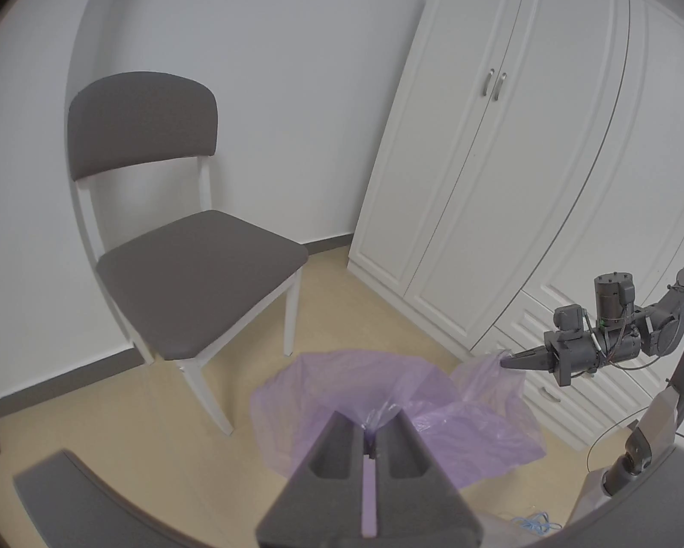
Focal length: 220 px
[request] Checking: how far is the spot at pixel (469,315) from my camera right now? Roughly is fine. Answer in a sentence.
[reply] Its depth is about 82 centimeters.
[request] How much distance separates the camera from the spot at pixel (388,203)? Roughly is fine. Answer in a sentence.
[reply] That's 97 centimeters.
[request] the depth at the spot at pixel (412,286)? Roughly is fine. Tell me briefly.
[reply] Estimated at 99 centimeters.
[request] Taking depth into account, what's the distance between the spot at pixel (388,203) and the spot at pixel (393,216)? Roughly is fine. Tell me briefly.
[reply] About 7 centimeters, straight-line.
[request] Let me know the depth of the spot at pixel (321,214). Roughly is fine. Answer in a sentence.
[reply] It's 122 centimeters away.
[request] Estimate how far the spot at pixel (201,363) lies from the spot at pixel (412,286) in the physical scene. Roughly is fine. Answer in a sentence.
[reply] That's roughly 88 centimeters.
